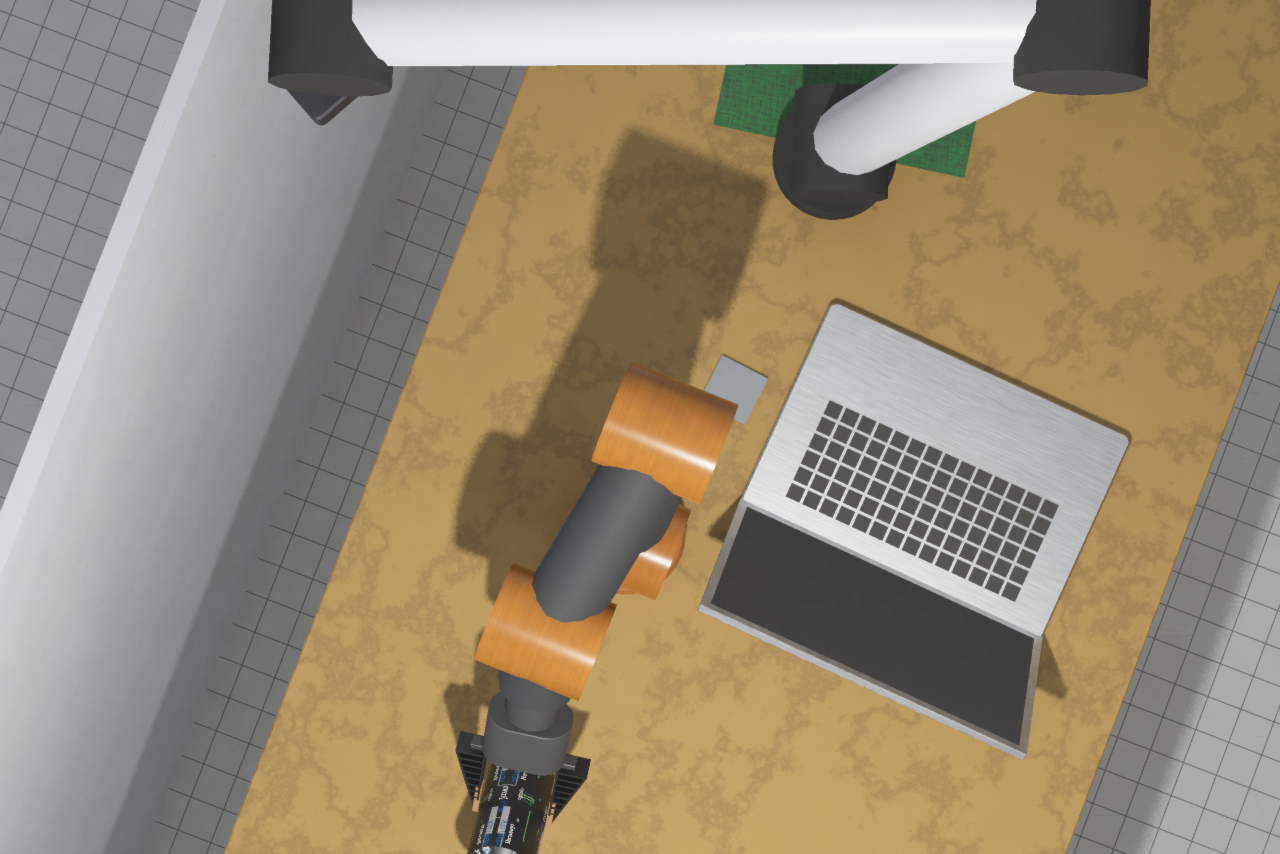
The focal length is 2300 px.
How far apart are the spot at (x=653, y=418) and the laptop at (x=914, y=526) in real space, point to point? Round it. It comes to 0.5 m.
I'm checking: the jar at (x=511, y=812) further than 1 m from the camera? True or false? True
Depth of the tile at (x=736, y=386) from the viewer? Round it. Around 2.4 m.
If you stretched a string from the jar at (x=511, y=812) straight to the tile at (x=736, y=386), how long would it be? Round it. 0.5 m or so.
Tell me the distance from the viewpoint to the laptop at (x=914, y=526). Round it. Estimated at 2.4 m.
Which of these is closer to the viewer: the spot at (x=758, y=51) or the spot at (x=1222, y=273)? Closer: the spot at (x=758, y=51)
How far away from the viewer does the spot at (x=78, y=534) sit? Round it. Close to 2.2 m.
